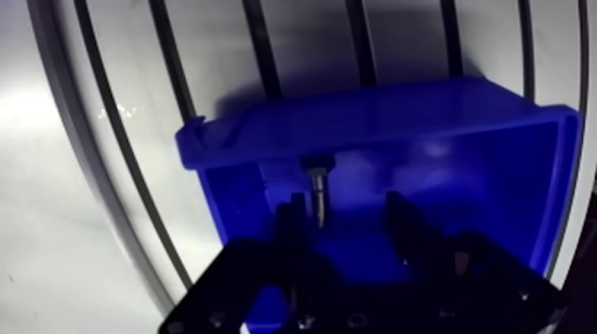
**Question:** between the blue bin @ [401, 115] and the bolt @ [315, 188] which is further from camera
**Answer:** bolt

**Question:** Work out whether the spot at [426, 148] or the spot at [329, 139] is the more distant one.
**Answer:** spot at [426, 148]

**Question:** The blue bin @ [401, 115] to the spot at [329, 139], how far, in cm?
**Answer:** 3.1

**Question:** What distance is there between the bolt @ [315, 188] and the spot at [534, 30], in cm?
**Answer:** 16.0

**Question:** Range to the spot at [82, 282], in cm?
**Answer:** 24.7

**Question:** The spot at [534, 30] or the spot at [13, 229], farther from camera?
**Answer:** spot at [13, 229]

